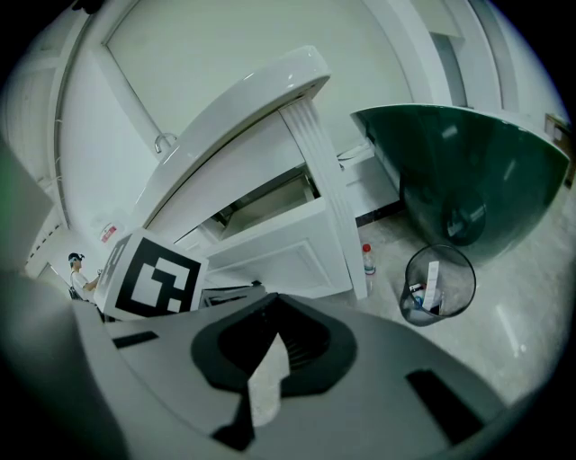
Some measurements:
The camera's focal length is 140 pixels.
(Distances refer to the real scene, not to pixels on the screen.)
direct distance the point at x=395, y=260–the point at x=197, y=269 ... 31.5 inches
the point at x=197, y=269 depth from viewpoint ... 3.8 inches
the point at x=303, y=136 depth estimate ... 6.9 inches
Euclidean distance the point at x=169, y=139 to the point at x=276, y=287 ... 30.0 inches
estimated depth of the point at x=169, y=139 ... 17.7 inches
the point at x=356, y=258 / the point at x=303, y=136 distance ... 13.0 inches
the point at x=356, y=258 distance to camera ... 13.7 inches
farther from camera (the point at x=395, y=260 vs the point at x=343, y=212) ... the point at x=395, y=260
